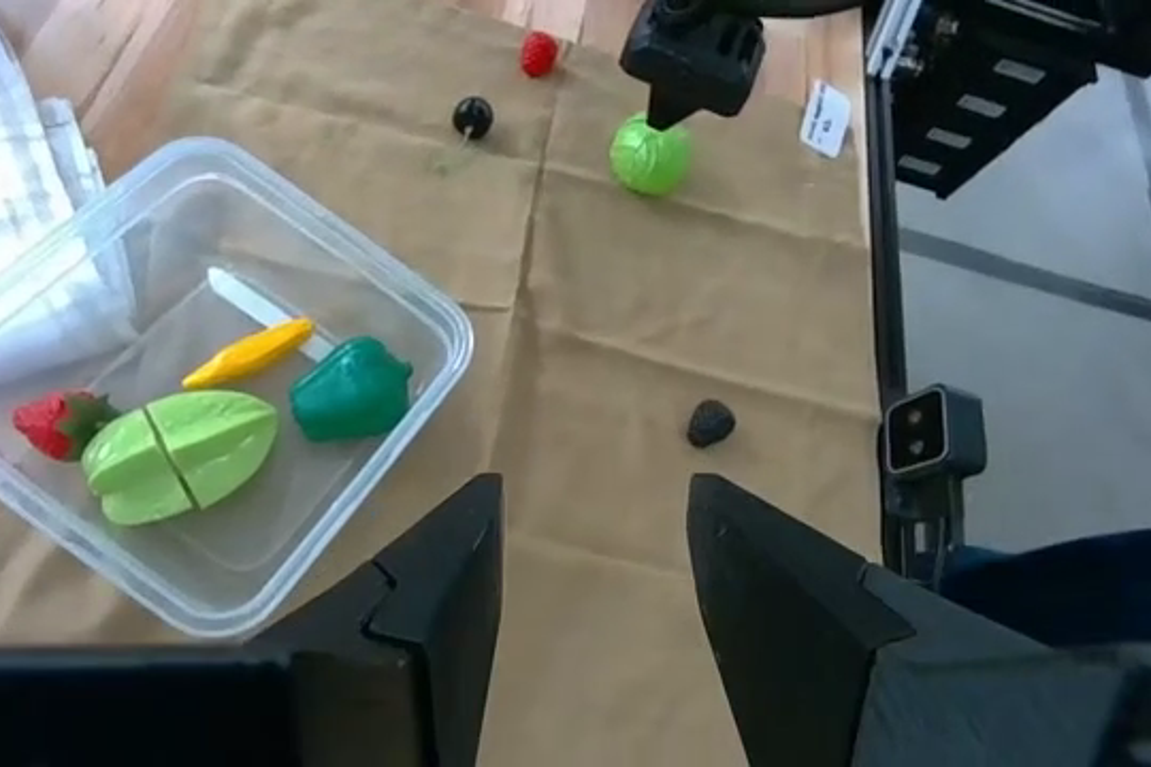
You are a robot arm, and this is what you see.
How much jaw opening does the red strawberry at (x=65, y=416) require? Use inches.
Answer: I'd say 1.2 in.
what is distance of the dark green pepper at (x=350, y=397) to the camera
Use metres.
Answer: 0.317 m.
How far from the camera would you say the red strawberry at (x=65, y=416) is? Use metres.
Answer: The depth is 0.292 m.
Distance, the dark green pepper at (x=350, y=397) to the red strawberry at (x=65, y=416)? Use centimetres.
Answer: 11.8 cm or so.
